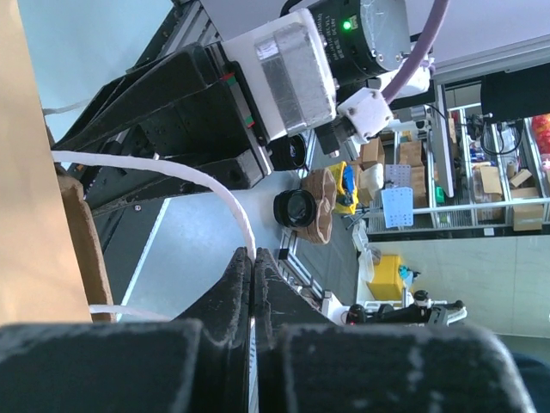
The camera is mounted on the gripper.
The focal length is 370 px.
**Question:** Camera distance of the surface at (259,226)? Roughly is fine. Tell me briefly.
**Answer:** Along the camera's viewing axis, the surface at (259,226) is 0.8 m out.

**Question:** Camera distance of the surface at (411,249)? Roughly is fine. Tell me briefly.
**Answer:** Along the camera's viewing axis, the surface at (411,249) is 4.2 m out.

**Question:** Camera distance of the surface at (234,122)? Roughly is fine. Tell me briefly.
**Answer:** Along the camera's viewing axis, the surface at (234,122) is 0.2 m out.

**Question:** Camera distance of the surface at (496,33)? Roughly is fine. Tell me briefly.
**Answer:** Along the camera's viewing axis, the surface at (496,33) is 0.7 m out.

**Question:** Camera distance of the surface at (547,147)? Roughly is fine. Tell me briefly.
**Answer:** Along the camera's viewing axis, the surface at (547,147) is 3.6 m out.

